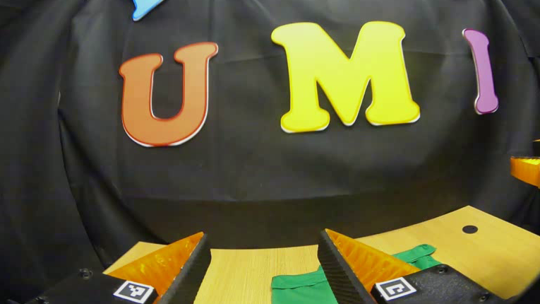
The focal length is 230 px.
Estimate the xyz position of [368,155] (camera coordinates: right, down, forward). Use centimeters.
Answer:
(22.1, 1.2, 47.4)

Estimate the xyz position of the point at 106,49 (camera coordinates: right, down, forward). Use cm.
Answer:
(-51.1, -35.8, 49.6)

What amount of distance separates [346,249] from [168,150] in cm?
49.2

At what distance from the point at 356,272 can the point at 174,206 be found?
525 mm

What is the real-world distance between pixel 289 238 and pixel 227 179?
9.01 inches

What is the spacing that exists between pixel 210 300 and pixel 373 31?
0.768m

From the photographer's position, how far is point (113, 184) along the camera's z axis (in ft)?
1.707

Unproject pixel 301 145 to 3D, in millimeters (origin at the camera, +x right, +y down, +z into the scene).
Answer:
(69, -16, 487)

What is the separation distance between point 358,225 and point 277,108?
38.3cm

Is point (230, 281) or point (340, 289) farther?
point (230, 281)

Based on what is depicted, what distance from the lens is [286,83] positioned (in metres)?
0.482

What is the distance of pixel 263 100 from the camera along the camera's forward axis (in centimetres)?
48.9

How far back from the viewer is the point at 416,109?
0.452 metres

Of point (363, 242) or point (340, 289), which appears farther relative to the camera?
point (363, 242)

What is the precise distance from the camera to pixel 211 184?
1.665 ft

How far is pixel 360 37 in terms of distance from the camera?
447mm

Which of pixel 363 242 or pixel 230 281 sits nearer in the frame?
pixel 230 281

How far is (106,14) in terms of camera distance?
1.590 ft

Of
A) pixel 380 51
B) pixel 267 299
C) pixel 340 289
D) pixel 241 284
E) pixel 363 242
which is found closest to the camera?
pixel 340 289

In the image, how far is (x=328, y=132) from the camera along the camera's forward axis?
480 mm

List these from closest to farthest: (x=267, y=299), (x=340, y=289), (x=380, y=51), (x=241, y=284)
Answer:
(x=340, y=289)
(x=267, y=299)
(x=241, y=284)
(x=380, y=51)

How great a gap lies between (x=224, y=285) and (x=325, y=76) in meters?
0.558

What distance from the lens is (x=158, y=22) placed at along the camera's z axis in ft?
1.659
